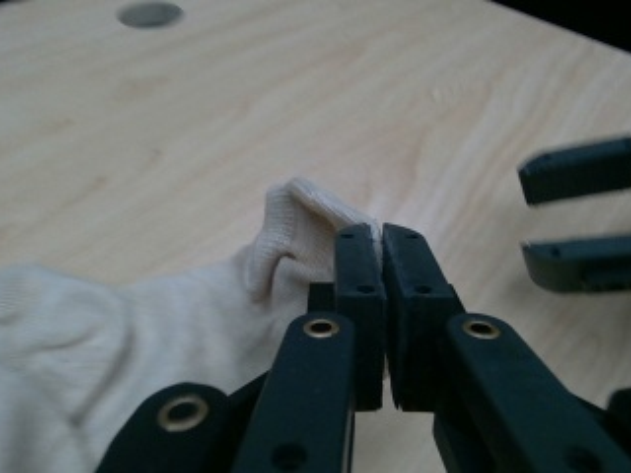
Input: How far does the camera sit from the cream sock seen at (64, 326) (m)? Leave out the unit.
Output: 0.170
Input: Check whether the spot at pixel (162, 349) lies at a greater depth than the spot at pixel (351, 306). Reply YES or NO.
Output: YES
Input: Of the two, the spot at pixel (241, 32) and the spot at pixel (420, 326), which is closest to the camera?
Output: spot at pixel (420, 326)
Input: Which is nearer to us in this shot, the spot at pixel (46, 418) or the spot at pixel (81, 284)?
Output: spot at pixel (46, 418)
